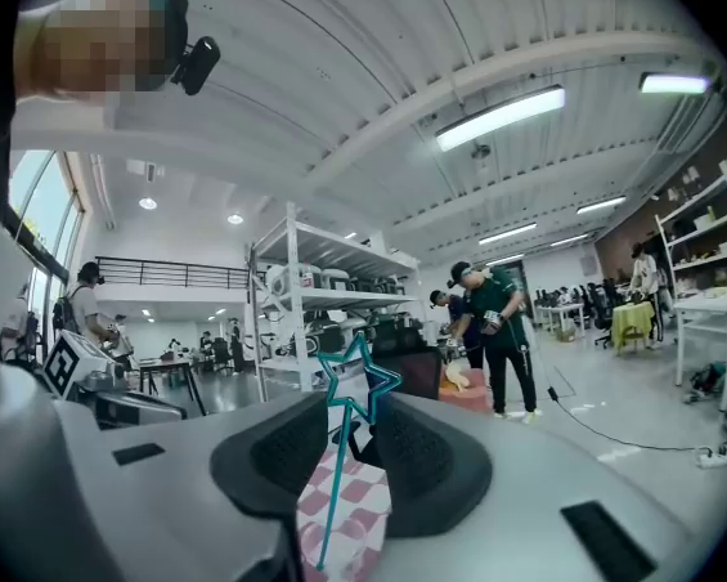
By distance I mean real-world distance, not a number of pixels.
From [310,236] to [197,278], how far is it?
677.1 centimetres

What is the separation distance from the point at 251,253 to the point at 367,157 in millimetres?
1606

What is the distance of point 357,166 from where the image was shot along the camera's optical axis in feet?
6.792

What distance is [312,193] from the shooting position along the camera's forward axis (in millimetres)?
2166

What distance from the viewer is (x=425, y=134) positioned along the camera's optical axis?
5.475 ft

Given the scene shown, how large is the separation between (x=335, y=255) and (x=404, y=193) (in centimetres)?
172.7

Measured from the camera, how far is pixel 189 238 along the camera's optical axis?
16.570ft

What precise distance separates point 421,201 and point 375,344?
102.71 inches

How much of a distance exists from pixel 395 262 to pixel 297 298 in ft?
4.659

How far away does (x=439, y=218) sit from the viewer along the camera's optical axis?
10.430 ft

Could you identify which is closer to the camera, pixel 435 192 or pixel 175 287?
pixel 435 192

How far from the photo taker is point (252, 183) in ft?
5.458

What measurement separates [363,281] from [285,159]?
154.5cm

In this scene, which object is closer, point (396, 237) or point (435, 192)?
point (435, 192)

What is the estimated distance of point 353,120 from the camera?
4.752ft

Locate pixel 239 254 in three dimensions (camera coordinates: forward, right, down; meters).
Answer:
(6.535, -4.676, -1.434)

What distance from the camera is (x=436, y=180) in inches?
97.22

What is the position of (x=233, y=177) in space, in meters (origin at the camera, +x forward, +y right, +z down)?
(1.499, -1.233, -1.115)

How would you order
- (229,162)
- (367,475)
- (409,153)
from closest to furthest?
(367,475), (229,162), (409,153)

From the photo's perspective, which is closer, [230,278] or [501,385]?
[501,385]

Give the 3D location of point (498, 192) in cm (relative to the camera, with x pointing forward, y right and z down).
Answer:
(254.8, 211.6, -154.0)

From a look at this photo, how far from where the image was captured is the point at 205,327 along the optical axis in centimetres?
587.5

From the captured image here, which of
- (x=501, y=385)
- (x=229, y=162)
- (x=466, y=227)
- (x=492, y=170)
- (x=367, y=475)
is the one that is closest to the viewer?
(x=367, y=475)
